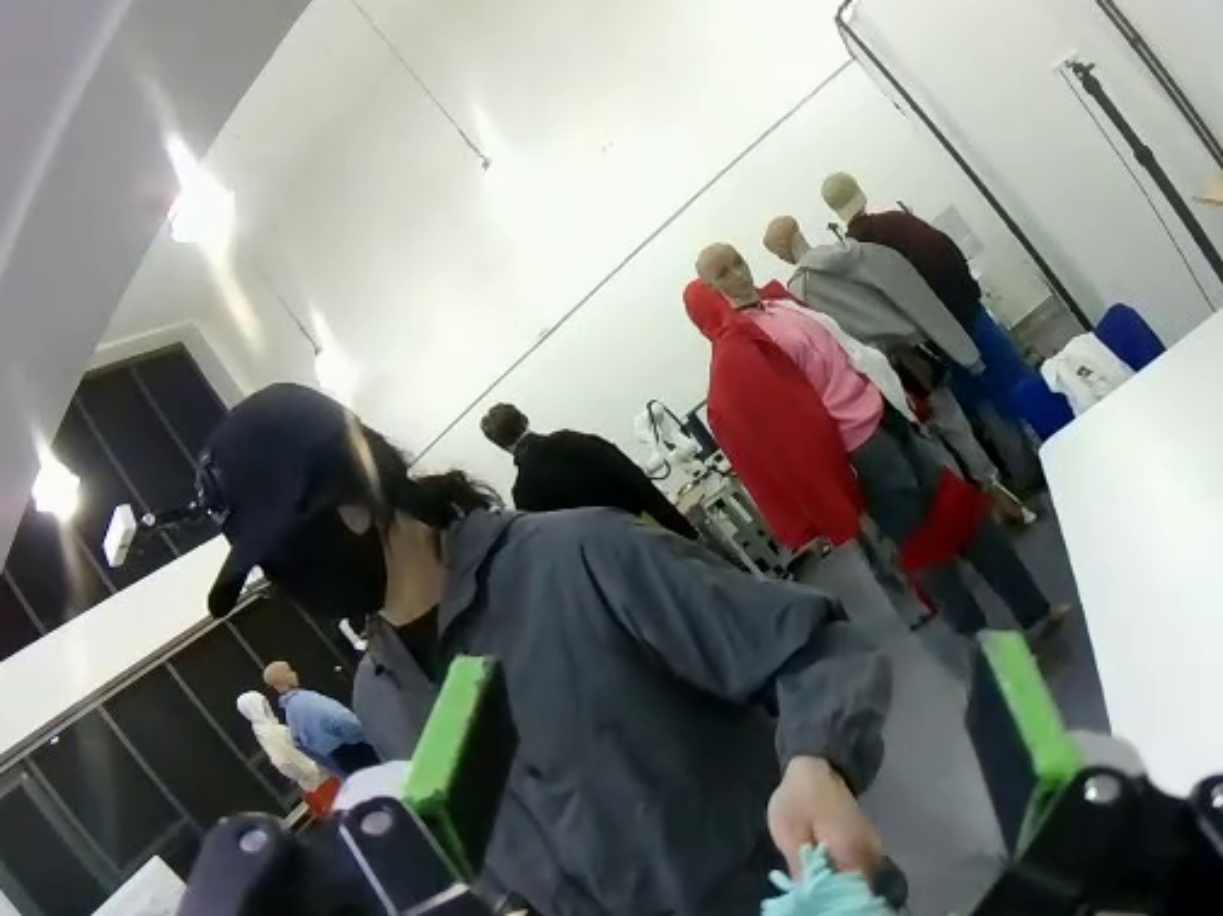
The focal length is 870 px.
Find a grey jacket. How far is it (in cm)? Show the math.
Location: (865, 287)
Endpoints: (810, 249), (978, 365)
Span in the image = √((978 − 810)² + (365 − 249)²) = 204 px
True span ≈ 77.6 cm
Distance = focal length × true span ÷ span in the image = 870 × 77.6 ÷ 204 = 330.9 cm
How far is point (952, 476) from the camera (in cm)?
249.8
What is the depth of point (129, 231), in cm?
202.0
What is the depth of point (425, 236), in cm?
506.0
